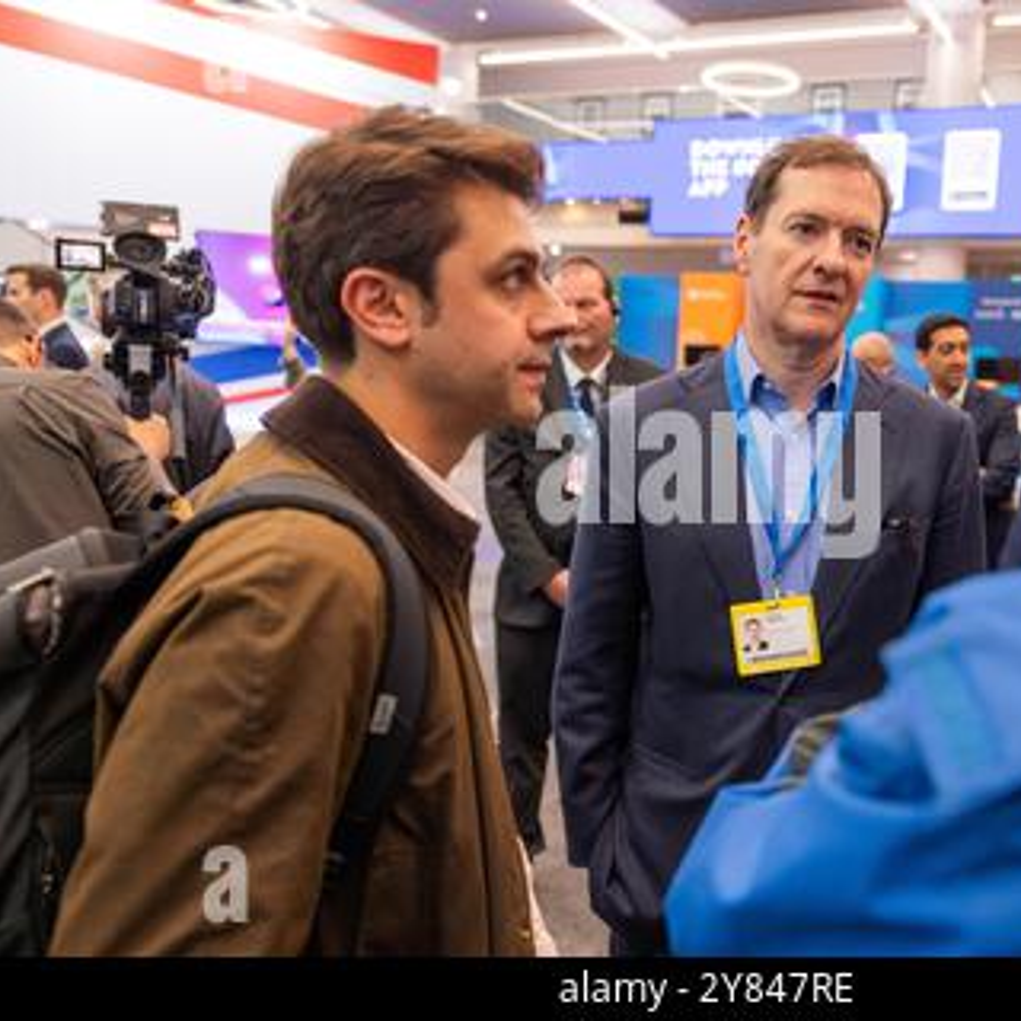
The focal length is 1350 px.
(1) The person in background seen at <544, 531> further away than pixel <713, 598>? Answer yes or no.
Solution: yes
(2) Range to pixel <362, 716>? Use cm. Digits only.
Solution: 165
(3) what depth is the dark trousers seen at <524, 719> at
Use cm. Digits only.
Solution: 350
